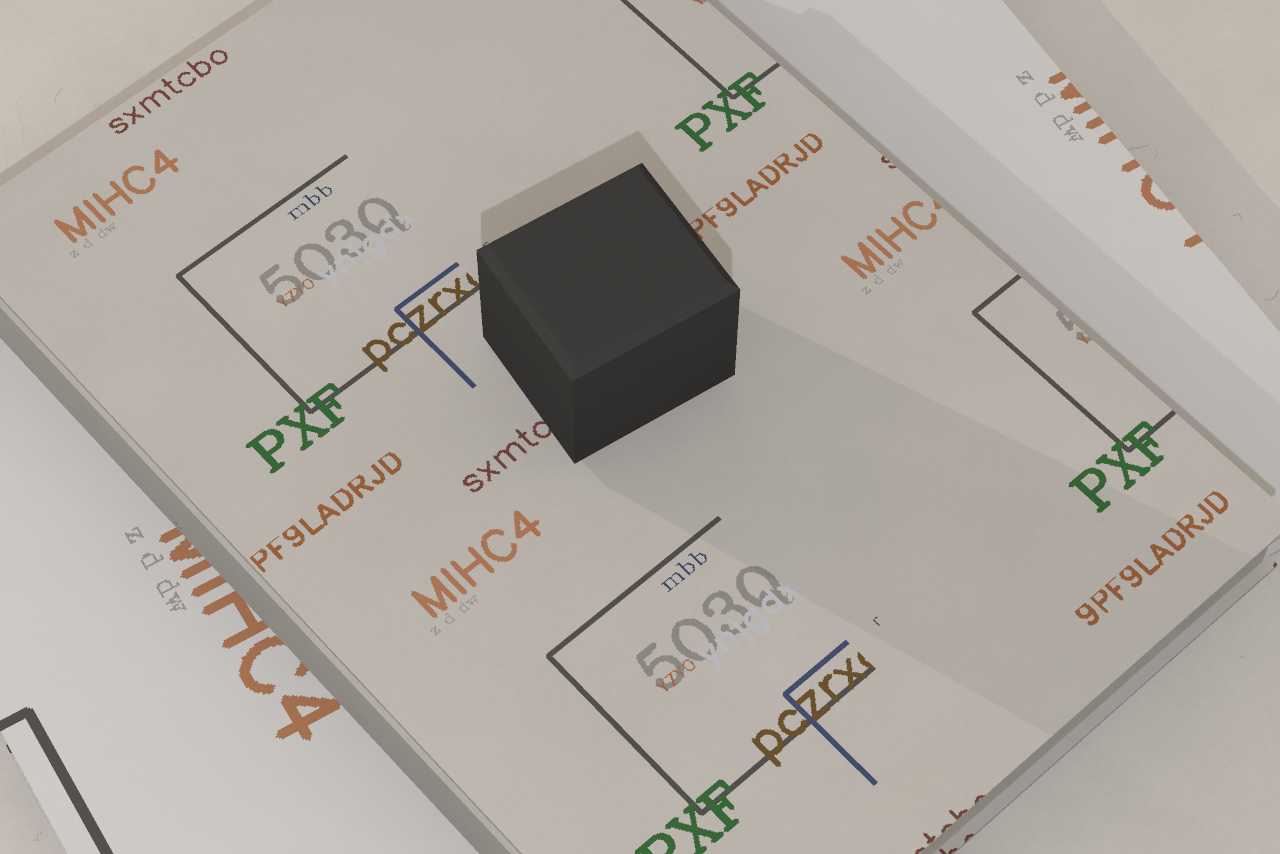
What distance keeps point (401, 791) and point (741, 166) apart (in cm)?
12.0

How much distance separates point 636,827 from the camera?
440mm

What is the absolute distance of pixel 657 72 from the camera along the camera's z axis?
50.8 cm

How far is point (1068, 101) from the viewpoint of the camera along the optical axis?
52.6 cm

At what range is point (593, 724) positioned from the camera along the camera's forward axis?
0.448 m

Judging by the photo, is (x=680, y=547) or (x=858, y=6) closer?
(x=680, y=547)

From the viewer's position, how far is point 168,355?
1.573 feet

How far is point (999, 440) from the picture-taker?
1.551ft

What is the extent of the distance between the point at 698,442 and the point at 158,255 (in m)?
0.095

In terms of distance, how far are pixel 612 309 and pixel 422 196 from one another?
0.192 feet

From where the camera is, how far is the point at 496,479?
469mm

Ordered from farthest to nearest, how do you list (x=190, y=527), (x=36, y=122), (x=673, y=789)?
1. (x=36, y=122)
2. (x=190, y=527)
3. (x=673, y=789)

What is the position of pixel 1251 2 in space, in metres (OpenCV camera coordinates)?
(0.113, -0.079, 0.549)

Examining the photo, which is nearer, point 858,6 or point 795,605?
point 795,605

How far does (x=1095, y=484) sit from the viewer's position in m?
0.469

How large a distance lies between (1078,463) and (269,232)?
0.452 feet

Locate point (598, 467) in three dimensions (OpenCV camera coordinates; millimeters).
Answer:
(-7, 6, 470)
